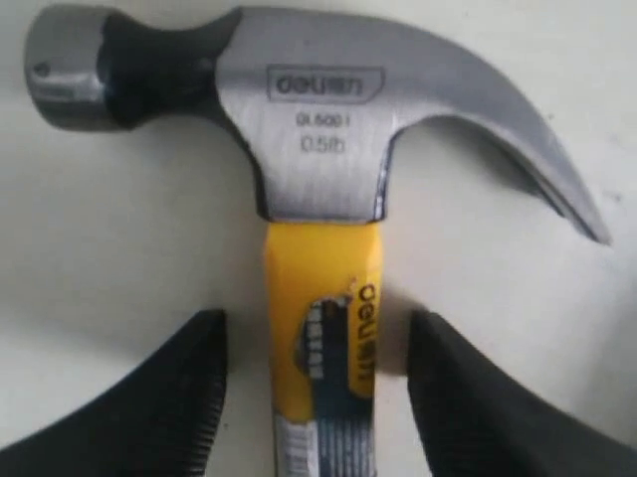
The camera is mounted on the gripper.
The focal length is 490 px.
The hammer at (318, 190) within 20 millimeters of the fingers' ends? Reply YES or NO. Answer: NO
